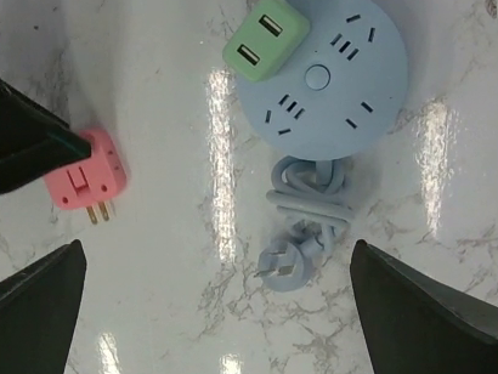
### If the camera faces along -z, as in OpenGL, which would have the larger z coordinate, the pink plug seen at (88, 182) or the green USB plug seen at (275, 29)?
the green USB plug

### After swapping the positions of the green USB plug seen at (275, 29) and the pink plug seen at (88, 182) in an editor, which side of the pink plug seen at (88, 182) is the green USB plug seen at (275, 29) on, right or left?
left

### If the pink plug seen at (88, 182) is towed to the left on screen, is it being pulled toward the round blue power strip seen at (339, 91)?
no

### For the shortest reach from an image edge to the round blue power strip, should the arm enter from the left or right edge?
right

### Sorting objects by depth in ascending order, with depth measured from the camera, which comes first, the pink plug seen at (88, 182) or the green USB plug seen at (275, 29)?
the green USB plug

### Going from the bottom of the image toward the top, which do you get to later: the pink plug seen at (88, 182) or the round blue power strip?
the round blue power strip

